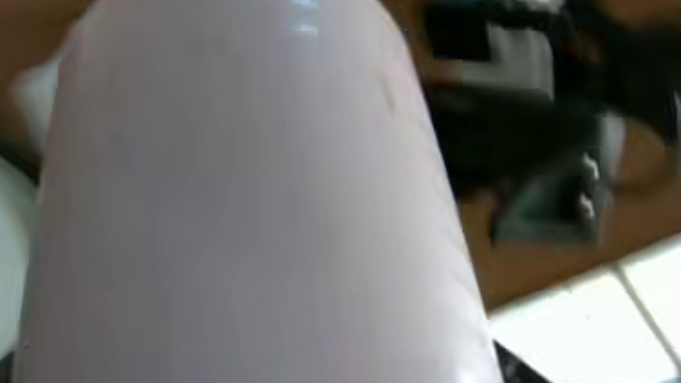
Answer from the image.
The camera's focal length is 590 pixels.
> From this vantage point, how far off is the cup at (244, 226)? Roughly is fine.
3 inches
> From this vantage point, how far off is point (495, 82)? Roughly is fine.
14 inches
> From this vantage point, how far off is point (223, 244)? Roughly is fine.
3 inches
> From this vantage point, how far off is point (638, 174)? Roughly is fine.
36 inches
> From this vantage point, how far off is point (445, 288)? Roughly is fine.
3 inches
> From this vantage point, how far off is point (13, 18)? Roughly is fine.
23 inches
